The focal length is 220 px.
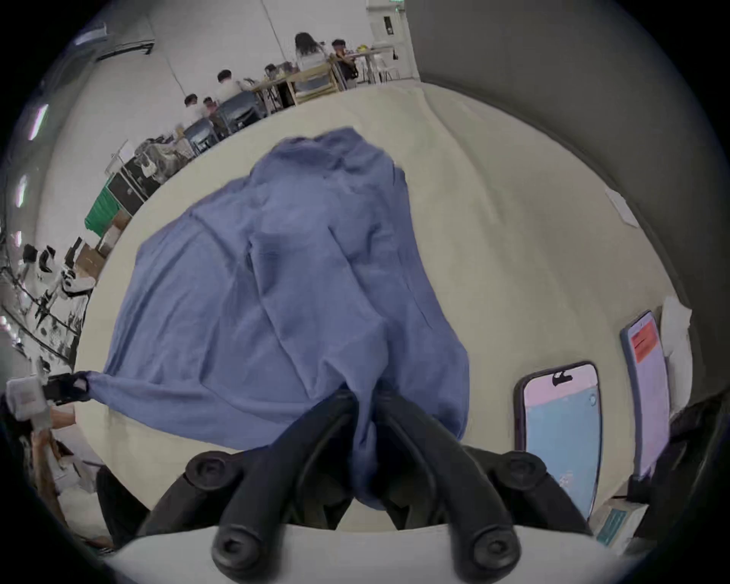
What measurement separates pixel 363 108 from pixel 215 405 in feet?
2.403

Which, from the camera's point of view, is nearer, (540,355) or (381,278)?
(540,355)

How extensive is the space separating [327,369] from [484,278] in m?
0.153

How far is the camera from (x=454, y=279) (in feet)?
0.559

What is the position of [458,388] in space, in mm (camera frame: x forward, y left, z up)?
(131, -64, -66)

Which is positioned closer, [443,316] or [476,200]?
[443,316]

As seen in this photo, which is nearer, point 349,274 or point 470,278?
point 470,278

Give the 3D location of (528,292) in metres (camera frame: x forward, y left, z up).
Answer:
(0.151, -0.139, 0.000)

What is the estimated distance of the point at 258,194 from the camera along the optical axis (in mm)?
300

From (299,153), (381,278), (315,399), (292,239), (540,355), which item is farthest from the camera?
(299,153)

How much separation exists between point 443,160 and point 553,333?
0.258m

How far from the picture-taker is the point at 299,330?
0.640ft

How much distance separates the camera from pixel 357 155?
0.886 ft

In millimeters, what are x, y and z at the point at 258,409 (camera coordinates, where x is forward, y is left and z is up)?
(170, 101, -111)

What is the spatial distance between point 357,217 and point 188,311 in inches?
11.18

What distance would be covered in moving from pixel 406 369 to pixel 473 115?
1.805 feet

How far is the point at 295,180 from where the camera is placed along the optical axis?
273mm

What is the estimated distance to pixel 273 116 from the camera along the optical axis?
79.9cm

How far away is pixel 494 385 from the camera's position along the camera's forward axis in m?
0.127

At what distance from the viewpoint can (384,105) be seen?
1.505 feet

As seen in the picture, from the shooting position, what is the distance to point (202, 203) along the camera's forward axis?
0.338 metres

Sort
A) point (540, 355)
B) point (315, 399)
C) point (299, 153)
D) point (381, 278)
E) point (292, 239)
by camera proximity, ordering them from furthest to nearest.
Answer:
point (299, 153), point (292, 239), point (381, 278), point (315, 399), point (540, 355)

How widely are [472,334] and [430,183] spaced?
18.8cm
